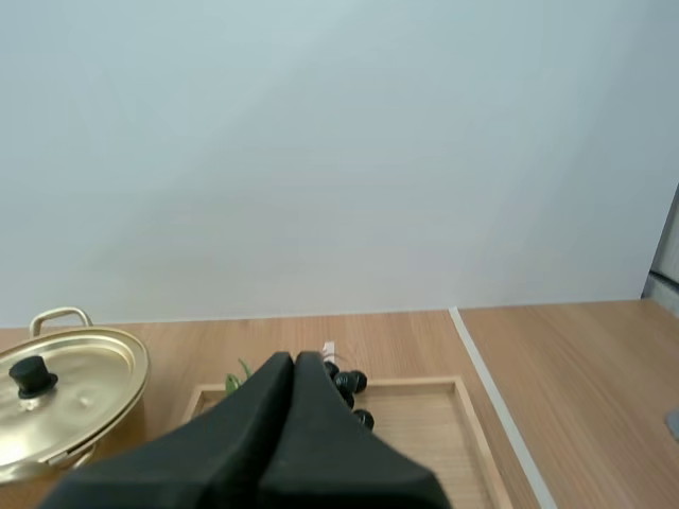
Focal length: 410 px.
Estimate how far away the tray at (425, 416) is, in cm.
34.5
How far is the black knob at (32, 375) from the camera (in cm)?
32.4
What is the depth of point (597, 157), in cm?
45.7
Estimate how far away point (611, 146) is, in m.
0.453
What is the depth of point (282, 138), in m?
0.440
